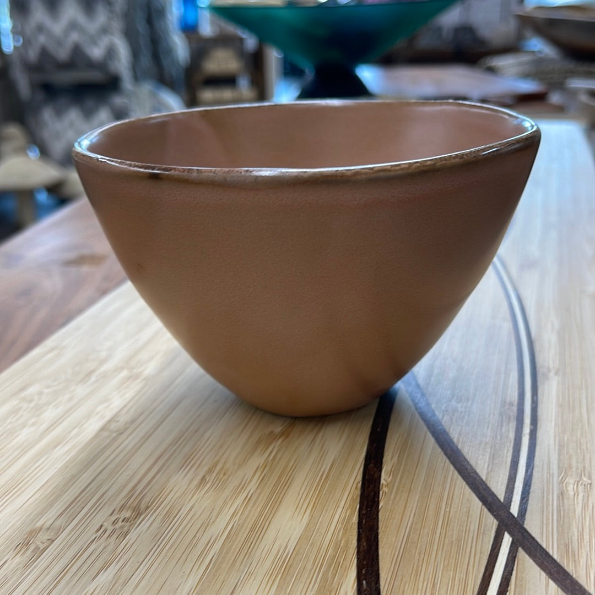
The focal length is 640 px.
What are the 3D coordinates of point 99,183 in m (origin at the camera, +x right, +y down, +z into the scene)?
(-0.08, -0.05, 0.26)

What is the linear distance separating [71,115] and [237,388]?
2389 mm

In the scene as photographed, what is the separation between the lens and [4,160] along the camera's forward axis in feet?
7.41

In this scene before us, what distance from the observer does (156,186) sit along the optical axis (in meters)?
0.24

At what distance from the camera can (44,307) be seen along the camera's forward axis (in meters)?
0.47

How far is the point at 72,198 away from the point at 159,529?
7.64 ft

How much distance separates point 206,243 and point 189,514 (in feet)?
0.38

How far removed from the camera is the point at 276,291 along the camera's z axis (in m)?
0.25

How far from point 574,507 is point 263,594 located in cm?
14

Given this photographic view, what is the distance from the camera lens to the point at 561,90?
1.25 meters

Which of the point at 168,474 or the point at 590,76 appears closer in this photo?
the point at 168,474

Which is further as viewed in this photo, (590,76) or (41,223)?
(590,76)

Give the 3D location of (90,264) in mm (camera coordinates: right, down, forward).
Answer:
(-176, -28, 543)

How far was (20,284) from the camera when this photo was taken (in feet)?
1.68

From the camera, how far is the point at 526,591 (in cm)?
23

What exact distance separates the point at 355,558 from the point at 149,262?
0.48 feet

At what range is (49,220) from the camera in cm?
66

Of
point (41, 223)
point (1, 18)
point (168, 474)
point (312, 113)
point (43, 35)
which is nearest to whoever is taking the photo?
point (168, 474)

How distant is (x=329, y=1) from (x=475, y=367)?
0.66 m

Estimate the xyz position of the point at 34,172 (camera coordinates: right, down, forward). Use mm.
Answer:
(-878, -419, 2129)

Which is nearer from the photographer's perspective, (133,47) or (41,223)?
(41,223)

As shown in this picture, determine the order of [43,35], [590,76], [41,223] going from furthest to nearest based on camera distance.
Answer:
[43,35]
[590,76]
[41,223]

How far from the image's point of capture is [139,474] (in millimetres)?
295
